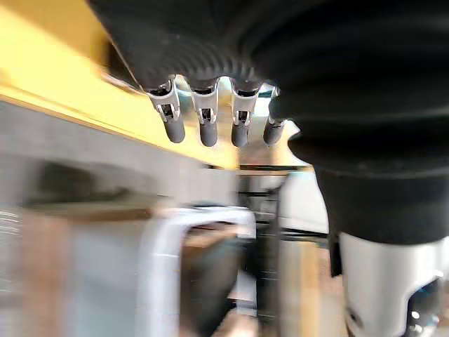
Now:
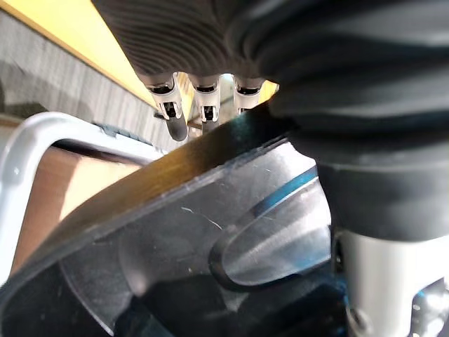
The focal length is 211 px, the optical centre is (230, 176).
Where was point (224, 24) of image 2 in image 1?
on the gripper
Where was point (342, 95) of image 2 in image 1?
on the gripper
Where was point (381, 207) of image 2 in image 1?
on the gripper
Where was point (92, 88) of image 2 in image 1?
[154, 161]
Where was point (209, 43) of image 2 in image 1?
on the gripper
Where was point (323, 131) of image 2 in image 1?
on the gripper
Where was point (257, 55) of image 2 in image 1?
on the gripper
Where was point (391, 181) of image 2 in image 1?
on the gripper
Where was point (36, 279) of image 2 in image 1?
out of view
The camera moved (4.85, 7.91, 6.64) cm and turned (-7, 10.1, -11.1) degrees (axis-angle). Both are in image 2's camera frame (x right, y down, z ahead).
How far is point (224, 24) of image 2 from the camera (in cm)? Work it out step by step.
Match in image 1: it moves with the camera, so can't triangulate
Depth ≈ 6.0 cm
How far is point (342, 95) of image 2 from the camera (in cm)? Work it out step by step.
Match in image 1: it moves with the camera, so can't triangulate
Depth ≈ 4.8 cm
